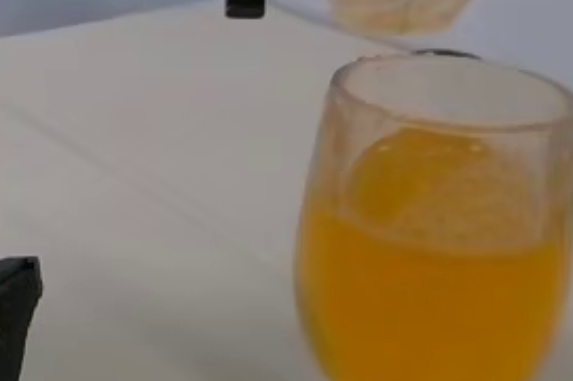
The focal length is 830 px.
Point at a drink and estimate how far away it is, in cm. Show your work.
Position in the image: (438, 248)
Edge pixels: (296, 266), (562, 297)
Apparent span = sqrt((562 - 296)^2 + (297 - 266)^2) = 268 px
Real span: about 6.2 cm
Distance from the camera = focal length * real span / apparent span = 830 * 6.2 / 268 = 19.2 cm
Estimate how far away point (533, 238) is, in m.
0.178
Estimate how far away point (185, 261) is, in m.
0.436
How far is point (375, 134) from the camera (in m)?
0.177
